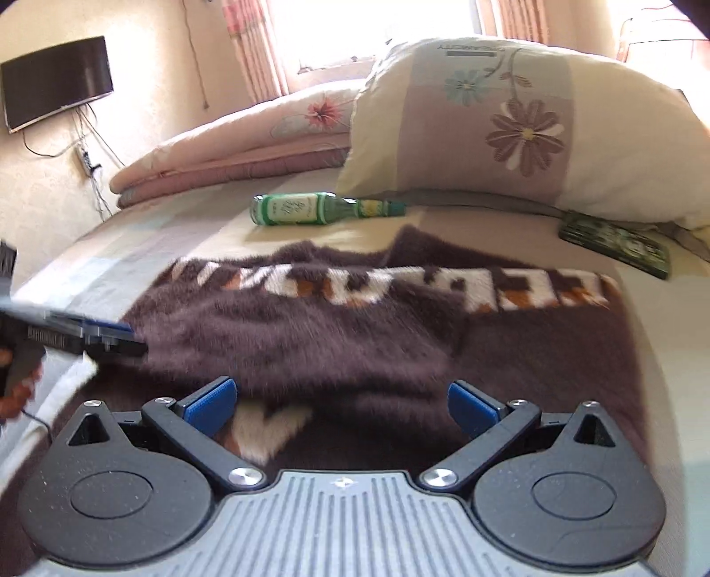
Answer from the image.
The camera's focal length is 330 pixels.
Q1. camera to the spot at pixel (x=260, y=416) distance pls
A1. Approximately 22.3 centimetres.

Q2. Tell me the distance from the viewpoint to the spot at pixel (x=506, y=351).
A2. Approximately 20.8 centimetres.

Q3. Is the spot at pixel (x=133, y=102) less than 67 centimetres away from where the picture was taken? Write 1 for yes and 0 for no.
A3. 0

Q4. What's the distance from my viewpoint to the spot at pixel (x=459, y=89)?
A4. Approximately 39.6 centimetres.

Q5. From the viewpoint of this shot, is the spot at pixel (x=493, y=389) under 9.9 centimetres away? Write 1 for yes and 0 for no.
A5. 0

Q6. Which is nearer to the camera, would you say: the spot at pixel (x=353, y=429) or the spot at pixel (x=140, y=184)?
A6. The spot at pixel (x=353, y=429).

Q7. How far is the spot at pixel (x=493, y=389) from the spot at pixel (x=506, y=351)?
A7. Approximately 3.6 centimetres.

